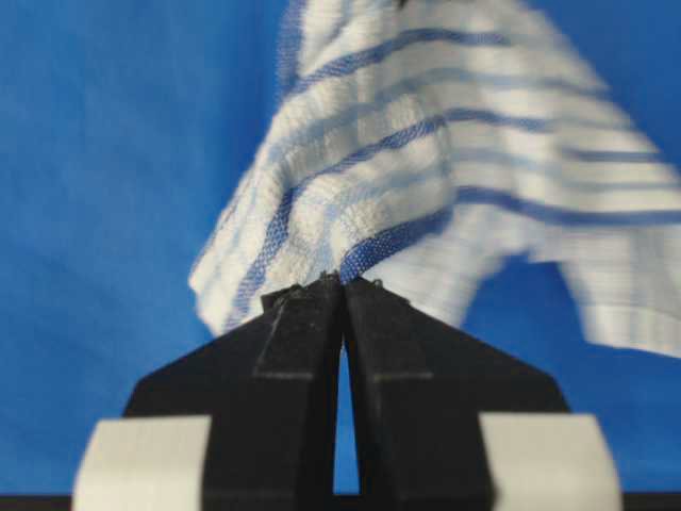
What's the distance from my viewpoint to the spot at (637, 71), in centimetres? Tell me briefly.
Maybe 30.7 centimeters.
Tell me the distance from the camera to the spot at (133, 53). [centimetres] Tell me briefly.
31.0 centimeters.
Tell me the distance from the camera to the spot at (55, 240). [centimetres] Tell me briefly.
30.5 centimeters, roughly.
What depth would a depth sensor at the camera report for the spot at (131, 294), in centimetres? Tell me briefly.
30.4 centimeters from the camera.
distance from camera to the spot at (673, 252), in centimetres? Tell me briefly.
Close to 28.1 centimeters.
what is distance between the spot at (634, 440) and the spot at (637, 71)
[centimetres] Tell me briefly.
roughly 16.1 centimeters
